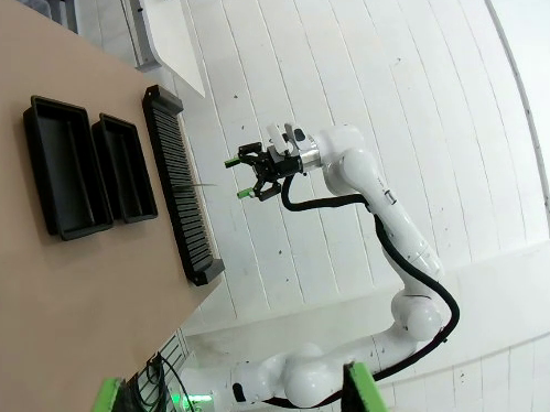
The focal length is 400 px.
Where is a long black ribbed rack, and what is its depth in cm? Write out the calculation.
Pixel: (162, 106)
Edges: (156, 85), (207, 282)
Apparent size = sqrt((207 - 156)^2 + (282 - 85)^2) = 203 px
Real size ≈ 47.8 cm
Distance from the camera = focal length * real size / apparent size = 400 * 47.8 / 203 = 94.2 cm
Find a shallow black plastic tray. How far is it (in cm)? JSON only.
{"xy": [58, 138], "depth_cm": 50.8}
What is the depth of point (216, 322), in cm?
219.5
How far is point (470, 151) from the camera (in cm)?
184.9
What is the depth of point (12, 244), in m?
0.387
